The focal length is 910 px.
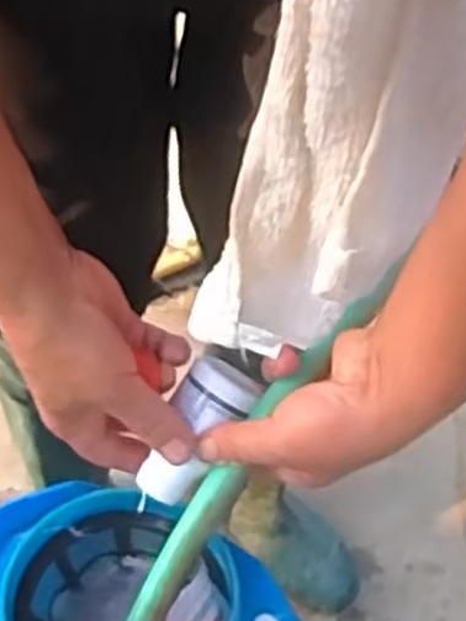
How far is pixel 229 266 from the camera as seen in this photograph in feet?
0.890

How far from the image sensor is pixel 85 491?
1.730 feet

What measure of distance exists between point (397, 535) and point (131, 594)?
52.8cm

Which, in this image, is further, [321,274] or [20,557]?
[20,557]

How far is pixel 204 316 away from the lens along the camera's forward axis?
0.286 metres

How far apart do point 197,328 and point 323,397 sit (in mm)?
149

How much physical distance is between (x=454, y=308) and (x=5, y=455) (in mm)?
797

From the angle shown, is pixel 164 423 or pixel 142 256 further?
pixel 142 256

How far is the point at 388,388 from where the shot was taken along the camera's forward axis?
40.5cm

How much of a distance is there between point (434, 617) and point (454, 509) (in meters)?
0.137

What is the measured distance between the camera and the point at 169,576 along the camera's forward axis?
47.9 cm

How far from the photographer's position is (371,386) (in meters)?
0.412

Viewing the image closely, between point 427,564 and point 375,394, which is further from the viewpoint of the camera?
point 427,564

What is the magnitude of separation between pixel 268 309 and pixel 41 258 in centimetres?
16.5

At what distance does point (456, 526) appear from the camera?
3.377ft

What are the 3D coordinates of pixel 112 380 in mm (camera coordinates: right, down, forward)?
(-58, 34, 441)

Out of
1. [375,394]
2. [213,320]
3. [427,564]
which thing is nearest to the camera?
[213,320]

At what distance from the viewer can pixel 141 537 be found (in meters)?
0.539

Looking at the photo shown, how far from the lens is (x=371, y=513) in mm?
1029

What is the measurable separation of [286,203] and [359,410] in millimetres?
182

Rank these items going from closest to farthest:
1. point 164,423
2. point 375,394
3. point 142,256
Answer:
point 375,394 < point 164,423 < point 142,256

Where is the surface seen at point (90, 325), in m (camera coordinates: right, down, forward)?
(-0.068, 0.008, 0.434)

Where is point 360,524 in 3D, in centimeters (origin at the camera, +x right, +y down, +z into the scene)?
(14.6, 24.4, 101.7)
